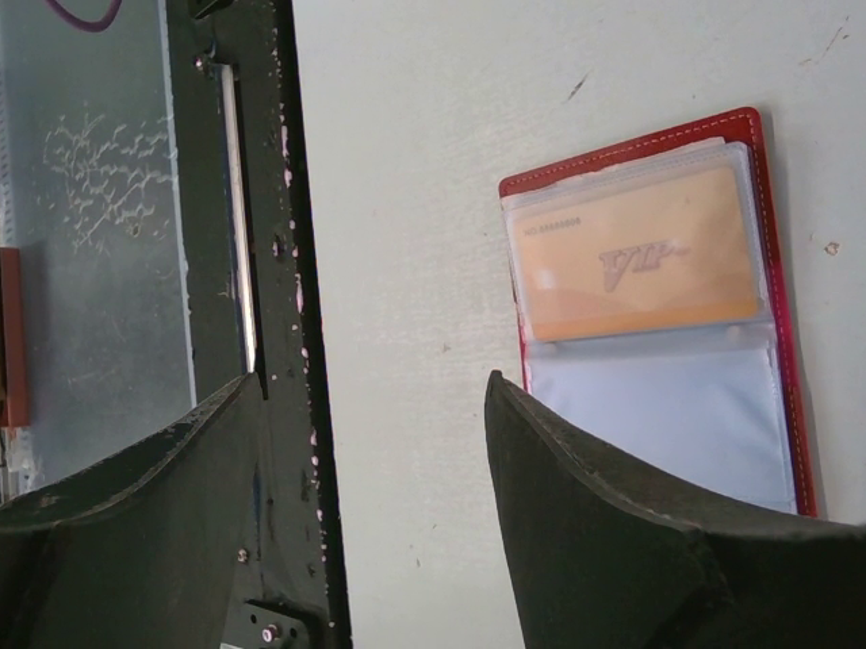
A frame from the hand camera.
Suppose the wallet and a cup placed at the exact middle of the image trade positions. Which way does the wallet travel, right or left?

left

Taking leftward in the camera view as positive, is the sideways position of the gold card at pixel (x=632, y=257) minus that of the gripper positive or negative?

negative

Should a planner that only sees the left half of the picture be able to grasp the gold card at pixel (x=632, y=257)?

no

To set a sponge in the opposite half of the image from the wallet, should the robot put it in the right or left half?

left

